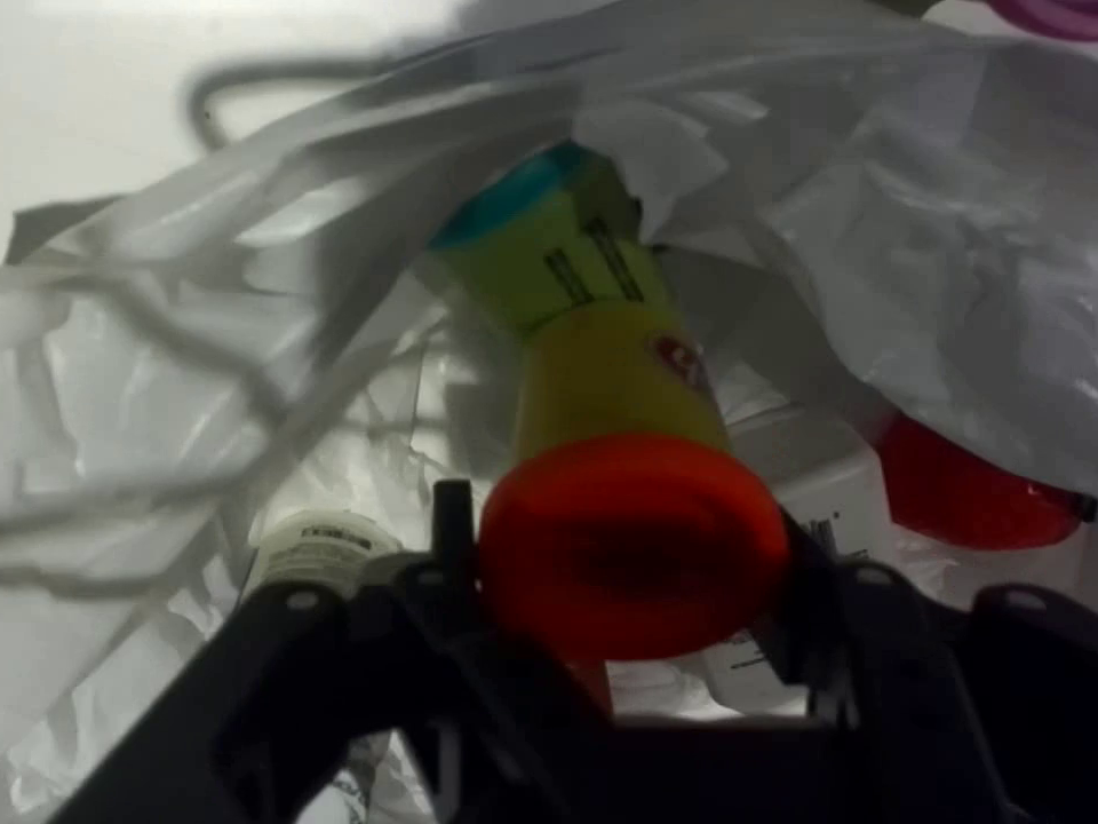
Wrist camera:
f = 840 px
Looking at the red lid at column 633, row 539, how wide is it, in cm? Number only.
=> 4.9
